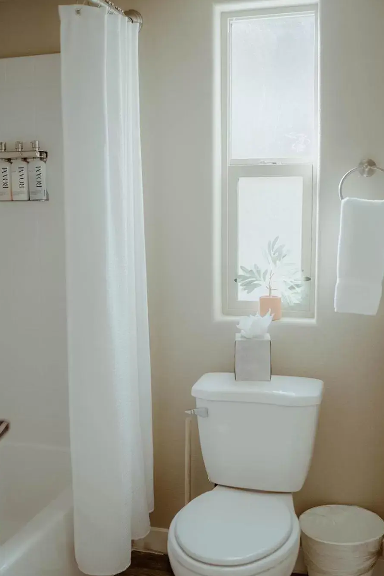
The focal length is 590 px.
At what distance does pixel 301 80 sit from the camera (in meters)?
2.29

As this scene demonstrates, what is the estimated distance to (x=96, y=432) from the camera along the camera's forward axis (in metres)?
1.86

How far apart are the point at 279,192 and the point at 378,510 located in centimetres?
128

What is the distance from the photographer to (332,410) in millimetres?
2236

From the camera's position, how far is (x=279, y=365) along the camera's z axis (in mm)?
2273

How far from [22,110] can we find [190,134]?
0.71 metres

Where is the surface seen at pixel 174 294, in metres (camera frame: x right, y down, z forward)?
(-0.07, 0.03, 2.35)

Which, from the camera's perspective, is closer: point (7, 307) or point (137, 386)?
point (137, 386)

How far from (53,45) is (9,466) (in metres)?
1.75

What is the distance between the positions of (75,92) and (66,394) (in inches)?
49.7

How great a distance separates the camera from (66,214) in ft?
5.99

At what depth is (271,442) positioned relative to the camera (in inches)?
79.0

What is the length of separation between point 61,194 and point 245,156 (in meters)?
0.76

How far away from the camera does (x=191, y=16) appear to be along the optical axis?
2.23 meters

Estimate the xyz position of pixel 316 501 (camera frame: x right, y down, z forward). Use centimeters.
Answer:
(49, 83, 228)

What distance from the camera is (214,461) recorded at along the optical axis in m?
2.07

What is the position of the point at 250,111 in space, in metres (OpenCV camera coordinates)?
(0.23, -0.70, 2.34)

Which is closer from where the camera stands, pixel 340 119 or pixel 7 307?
pixel 340 119

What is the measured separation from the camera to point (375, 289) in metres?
2.01

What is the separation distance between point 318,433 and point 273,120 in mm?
1224
